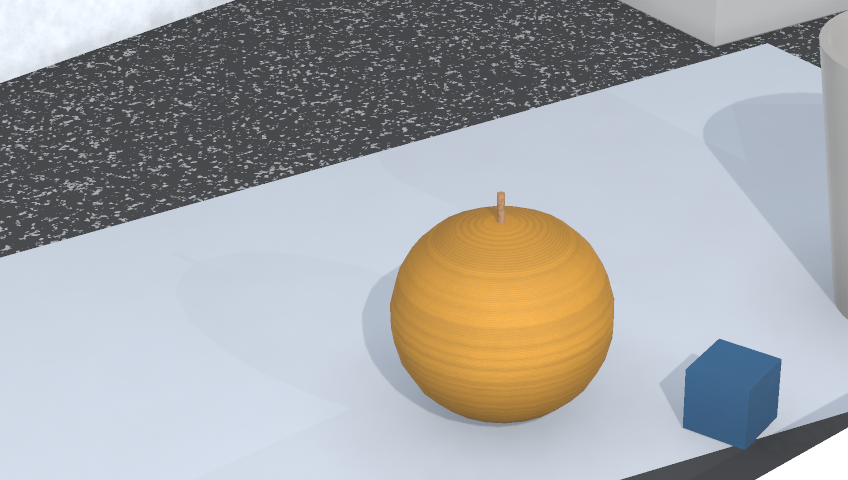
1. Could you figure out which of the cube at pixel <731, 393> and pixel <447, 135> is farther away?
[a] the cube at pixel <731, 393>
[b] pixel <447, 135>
b
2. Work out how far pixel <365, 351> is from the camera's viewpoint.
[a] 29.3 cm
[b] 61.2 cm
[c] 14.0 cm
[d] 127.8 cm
b
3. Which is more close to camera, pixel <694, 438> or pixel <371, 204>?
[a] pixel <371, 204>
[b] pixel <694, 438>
b
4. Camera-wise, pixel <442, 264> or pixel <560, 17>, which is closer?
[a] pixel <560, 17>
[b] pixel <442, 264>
b
